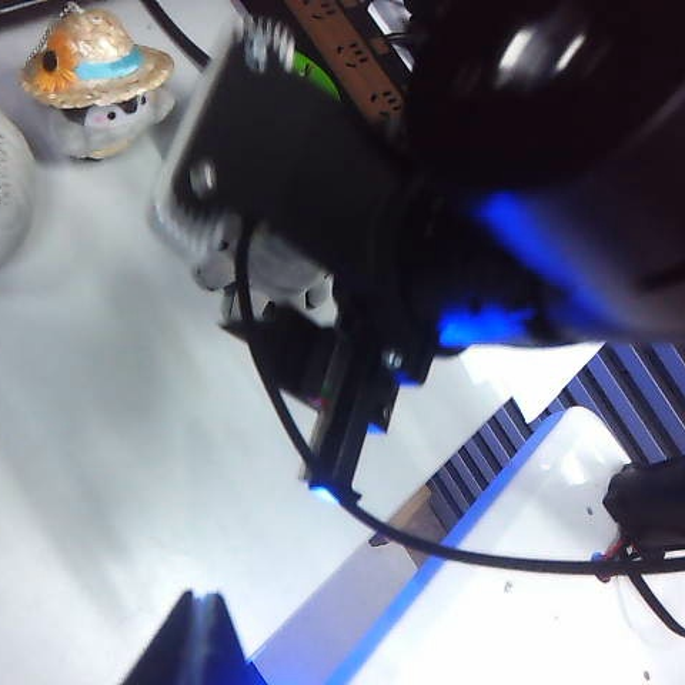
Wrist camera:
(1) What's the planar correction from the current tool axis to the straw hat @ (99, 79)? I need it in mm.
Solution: left 71 millimeters and up 40 millimeters
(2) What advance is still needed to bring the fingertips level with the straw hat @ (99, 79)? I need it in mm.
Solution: 264 millimeters
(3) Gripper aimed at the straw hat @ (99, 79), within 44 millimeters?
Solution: nope
